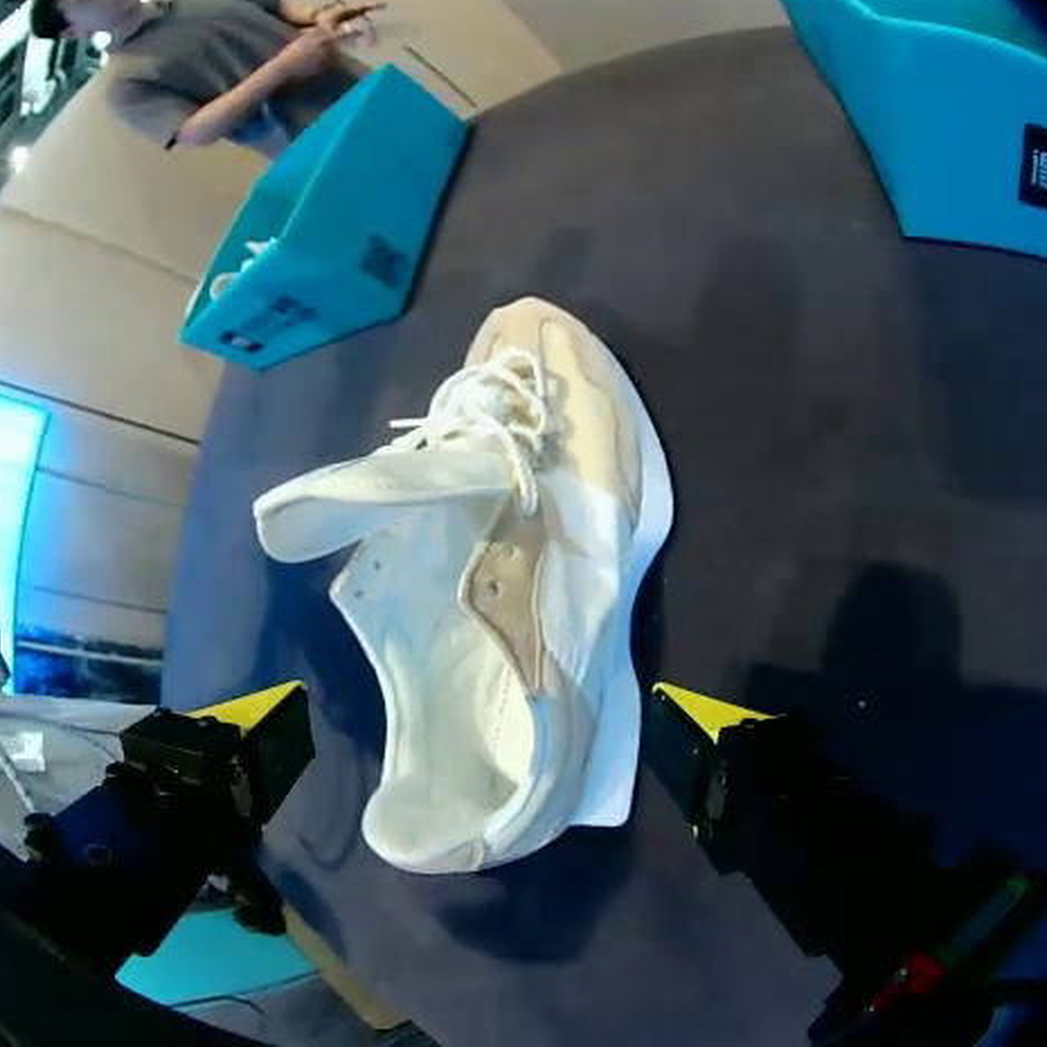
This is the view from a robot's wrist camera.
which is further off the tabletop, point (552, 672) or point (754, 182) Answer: point (552, 672)
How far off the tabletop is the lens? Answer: 227 millimeters
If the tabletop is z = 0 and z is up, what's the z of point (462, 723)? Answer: 72 millimeters
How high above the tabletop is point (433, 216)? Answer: 0 millimeters
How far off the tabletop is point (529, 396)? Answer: 79 millimeters
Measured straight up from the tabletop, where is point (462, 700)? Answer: 70 millimeters
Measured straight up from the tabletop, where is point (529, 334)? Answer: 62 millimeters
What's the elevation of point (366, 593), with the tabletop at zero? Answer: 107 millimeters
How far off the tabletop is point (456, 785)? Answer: 82 millimeters
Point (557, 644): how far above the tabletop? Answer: 84 millimeters
